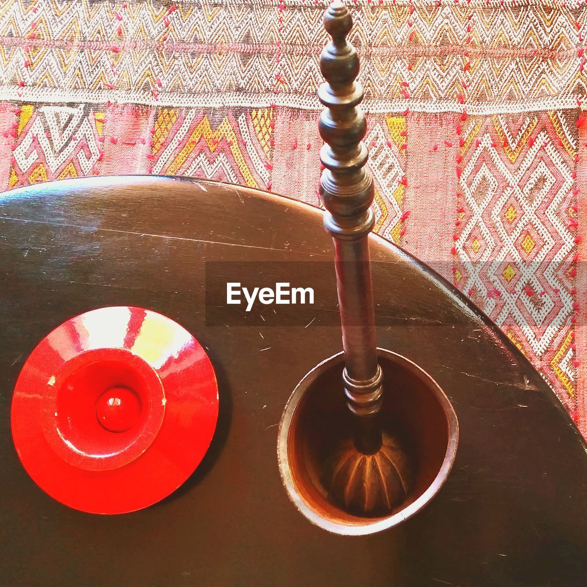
Checking: how far is the red ceramic lid from my camera right now in inches? No need to be exact. Tell me briefly.

It's about 22 inches away.

What depth would a depth sensor at the camera report for the surface at (138, 399) in inches? No need to be exact. Tell me briefly.

22 inches.

What depth does the camera see the surface at (397, 290) at in inches? No need to be exact. Tell me briefly.

Looks like 24 inches.

What distance separates the surface at (324, 244) from the camera in inches? No need to be exact. Tell me briefly.

Looks like 25 inches.

Report the depth value at the surface at (151, 189). (in inches) No need to be exact. Tell me briefly.

Approximately 26 inches.

